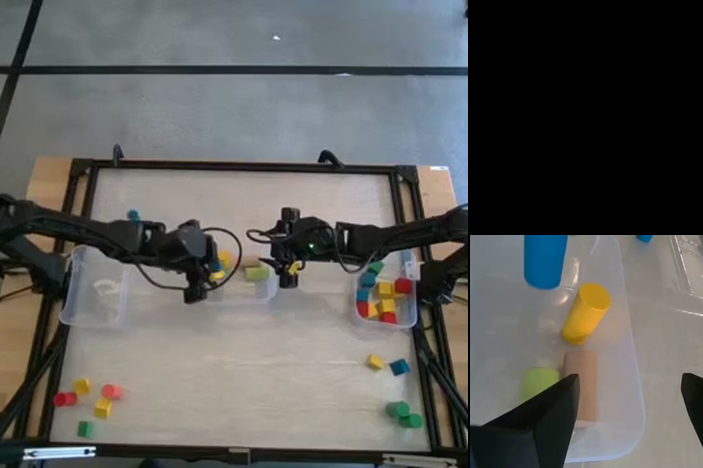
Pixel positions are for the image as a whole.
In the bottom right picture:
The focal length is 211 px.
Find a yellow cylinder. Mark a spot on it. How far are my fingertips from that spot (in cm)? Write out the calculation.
Where the fingertips would meet: pixel (628, 388), depth ~ 10.9 cm
Yellow cylinder: pixel (584, 313), depth ~ 18.0 cm
Forward = object depth - fingertip depth = 18.0 - 10.9 = 7.1 cm
Right of the fingertips ~ -3.0 cm
Down from the fingertips ~ -5.2 cm
Total distance = sqrt(forward**2 + right**2 + down**2) = sqrt(7.1**2 + (-3.0)**2 + (-5.2)**2) = 9.3 cm
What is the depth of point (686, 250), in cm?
42.3
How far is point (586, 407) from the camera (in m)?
0.163
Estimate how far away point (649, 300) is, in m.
0.305
